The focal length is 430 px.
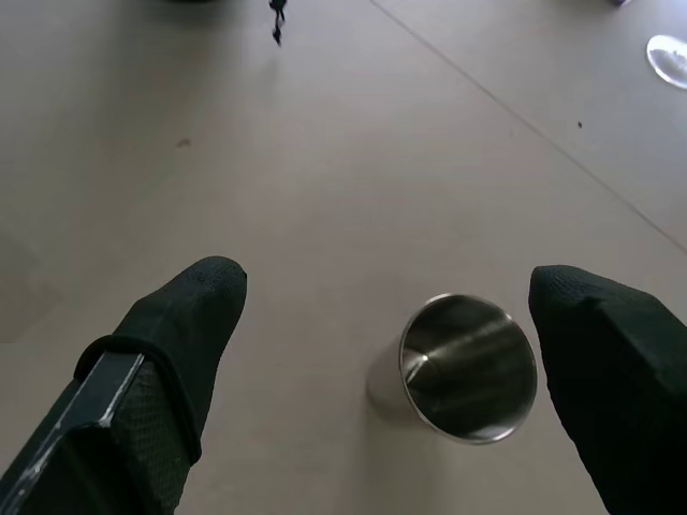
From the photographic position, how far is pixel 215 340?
0.08 meters

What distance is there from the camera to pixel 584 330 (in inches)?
2.89

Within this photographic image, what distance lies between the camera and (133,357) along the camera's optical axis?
61mm

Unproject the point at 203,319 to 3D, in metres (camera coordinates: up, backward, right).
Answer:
(-0.012, -0.078, -0.024)

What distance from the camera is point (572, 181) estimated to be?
1.072ft

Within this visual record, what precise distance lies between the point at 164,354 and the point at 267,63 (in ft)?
0.92

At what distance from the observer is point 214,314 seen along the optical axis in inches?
3.27

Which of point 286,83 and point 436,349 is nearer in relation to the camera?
point 436,349

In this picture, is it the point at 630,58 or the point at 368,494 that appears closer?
the point at 368,494

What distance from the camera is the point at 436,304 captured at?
0.19m

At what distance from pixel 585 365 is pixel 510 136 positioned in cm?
29.6

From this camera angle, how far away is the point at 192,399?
2.75 inches

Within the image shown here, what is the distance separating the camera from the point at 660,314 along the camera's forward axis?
0.219 feet

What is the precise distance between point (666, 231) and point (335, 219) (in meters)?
0.27

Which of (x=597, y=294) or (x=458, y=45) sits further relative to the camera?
(x=458, y=45)

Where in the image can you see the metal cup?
[469,366]

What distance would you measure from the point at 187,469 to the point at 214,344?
0.02m

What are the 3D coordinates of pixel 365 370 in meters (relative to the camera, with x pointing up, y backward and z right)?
(-0.058, -0.213, 0.015)
